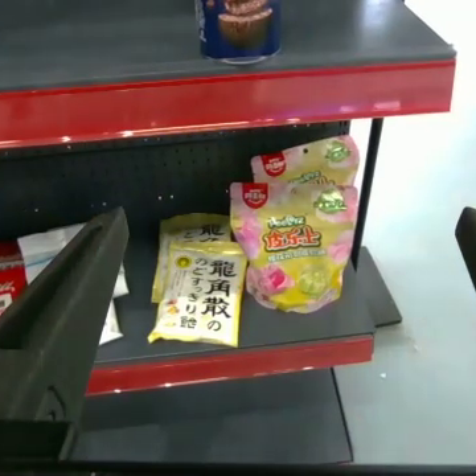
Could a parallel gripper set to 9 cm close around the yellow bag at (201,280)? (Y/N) N
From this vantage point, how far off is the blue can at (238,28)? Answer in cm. 31.6 cm
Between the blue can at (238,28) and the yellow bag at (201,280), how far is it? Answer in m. 0.445 m
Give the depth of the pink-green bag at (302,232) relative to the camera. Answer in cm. 60.0 cm
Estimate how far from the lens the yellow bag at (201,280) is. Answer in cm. 69.5 cm
